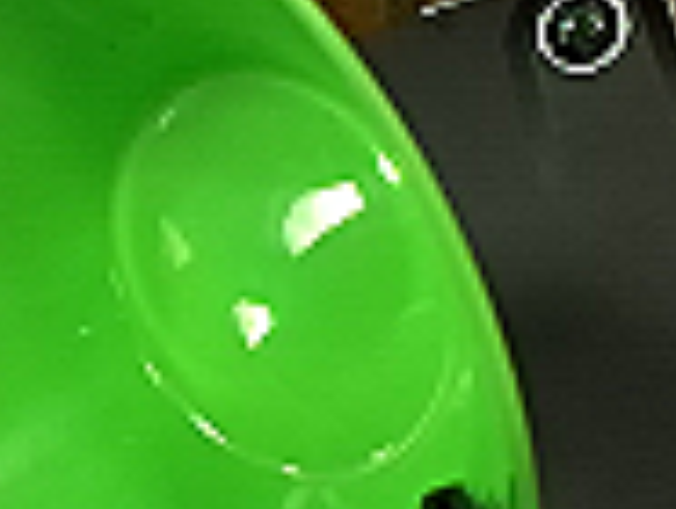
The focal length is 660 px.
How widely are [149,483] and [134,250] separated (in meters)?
0.064

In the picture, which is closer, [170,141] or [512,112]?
[170,141]

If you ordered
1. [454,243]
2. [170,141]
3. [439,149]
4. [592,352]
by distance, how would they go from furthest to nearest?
[439,149], [592,352], [170,141], [454,243]

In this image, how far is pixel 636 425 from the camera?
1.355ft

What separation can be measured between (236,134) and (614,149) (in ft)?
1.082

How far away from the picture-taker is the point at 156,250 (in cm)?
18.6

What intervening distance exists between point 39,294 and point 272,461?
78mm

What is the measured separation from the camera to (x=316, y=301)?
17.0cm

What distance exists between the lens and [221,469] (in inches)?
7.39

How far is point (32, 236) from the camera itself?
0.181m

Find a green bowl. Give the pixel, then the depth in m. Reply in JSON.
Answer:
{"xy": [134, 236], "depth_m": 0.187}

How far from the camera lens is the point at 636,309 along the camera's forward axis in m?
0.404

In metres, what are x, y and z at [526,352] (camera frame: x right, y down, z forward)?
(0.127, 0.066, 0.437)

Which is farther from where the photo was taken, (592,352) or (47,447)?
(592,352)

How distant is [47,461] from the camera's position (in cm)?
18.1

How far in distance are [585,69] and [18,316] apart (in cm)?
37.3

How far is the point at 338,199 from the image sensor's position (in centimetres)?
16.1

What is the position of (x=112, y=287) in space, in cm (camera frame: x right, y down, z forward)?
(-6.4, 0.9, 19.2)
